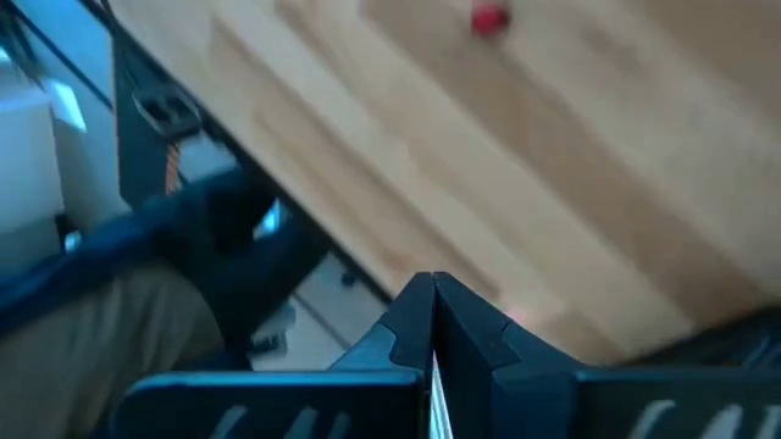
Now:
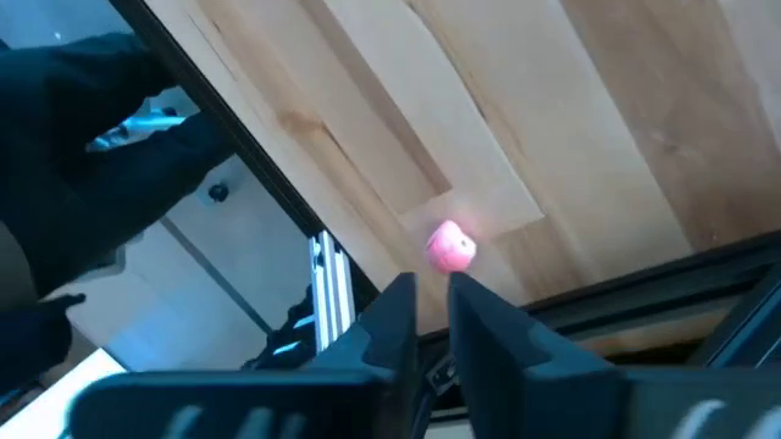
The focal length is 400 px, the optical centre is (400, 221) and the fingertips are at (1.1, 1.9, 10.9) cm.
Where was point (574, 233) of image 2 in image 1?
[598, 321]
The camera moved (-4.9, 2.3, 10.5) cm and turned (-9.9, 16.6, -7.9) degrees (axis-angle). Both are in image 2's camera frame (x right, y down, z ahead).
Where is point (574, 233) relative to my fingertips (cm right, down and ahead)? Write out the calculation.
In image 1: (598, 321)
Lens distortion: small
Without the rotation = (598, 321) rotated by (9.9, -16.6, 7.9) degrees = (456, 260)
Shift in x = 456 - 574 = -118 px
Pixels from centre = 456 - 400 = 56 px
Depth = (focal length * move right - pixels from centre * move ahead) / shift = (400 * (-4.9) - 56 * 10.5) / (-118) = (-1960 - 588) / (-118) = -2548 / (-118) = 21.6 cm
Right of the camera = (x - centre x) * depth / focal length = (574 - 400) * 21.6 / 400 = 9.4 cm
Down from the camera = (y - centre y) * depth / focal length = (233 - 221) * 21.6 / 400 = 0.6 cm
From the fingertips = (right, down, depth) - fingertips = (9.4, 0.6, 21.6) - (1.1, 1.9, 10.9) = (8.3, -1.3, 10.7) cm
Between the fingers? no
